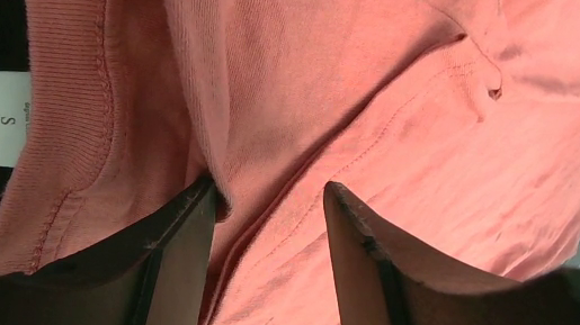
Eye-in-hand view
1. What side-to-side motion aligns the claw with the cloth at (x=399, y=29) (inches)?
right: 2.0
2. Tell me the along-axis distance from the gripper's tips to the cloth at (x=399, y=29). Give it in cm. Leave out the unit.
5.7
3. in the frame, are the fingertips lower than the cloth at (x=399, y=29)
yes
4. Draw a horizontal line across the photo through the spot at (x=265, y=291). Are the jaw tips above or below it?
above
